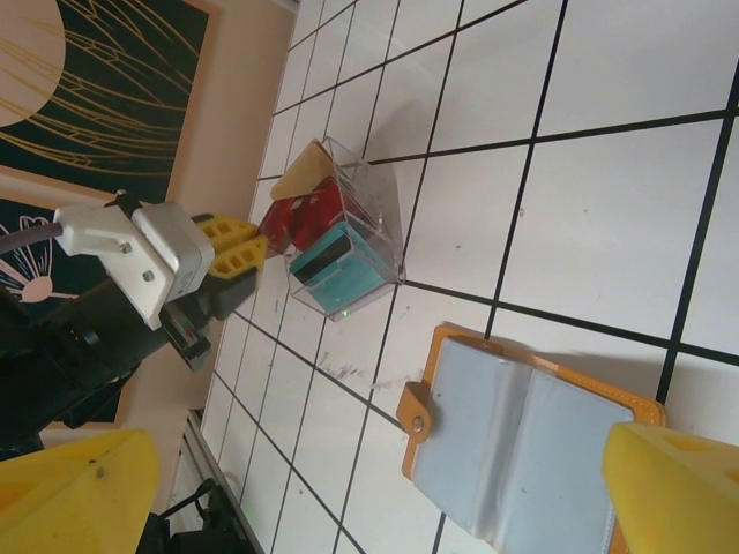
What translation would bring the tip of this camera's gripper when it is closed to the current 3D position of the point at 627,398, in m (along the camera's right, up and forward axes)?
(0.103, -0.013, 0.091)

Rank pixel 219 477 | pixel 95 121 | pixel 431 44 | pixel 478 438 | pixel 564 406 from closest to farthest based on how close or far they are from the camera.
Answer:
pixel 564 406, pixel 478 438, pixel 431 44, pixel 219 477, pixel 95 121

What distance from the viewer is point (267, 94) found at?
0.751 metres

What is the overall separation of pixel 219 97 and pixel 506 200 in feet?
1.952

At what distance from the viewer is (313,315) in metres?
0.461

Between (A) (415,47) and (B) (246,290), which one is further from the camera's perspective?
(A) (415,47)

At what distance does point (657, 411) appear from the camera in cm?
16.9

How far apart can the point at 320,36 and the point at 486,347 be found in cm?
49.9

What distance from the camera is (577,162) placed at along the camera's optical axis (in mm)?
243

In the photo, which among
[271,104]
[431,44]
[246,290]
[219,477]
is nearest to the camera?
[246,290]

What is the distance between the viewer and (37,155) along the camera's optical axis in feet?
2.011

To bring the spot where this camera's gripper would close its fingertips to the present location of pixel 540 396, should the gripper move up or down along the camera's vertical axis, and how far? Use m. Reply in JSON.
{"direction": "down", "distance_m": 0.022}

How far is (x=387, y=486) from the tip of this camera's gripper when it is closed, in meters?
0.255

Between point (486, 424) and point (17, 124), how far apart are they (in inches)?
27.45

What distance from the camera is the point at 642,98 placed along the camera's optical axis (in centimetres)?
22.0

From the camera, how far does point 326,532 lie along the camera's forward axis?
374 millimetres

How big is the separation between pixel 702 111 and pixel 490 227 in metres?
0.121

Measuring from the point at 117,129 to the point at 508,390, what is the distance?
66.7cm

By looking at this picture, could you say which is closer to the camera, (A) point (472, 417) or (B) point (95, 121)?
(A) point (472, 417)

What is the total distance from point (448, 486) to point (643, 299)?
14.5 cm

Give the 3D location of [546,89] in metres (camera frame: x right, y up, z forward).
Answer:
(0.106, 0.114, 0.269)

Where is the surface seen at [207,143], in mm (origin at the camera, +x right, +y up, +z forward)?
(-256, 218, 718)

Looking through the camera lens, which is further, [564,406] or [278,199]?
[278,199]

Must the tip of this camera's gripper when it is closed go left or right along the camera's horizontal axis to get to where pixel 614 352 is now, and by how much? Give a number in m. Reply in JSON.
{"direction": "right", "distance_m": 0.111}

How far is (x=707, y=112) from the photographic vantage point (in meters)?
0.195

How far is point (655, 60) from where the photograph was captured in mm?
218

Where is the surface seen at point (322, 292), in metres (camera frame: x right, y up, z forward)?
(-0.040, -0.009, 0.391)
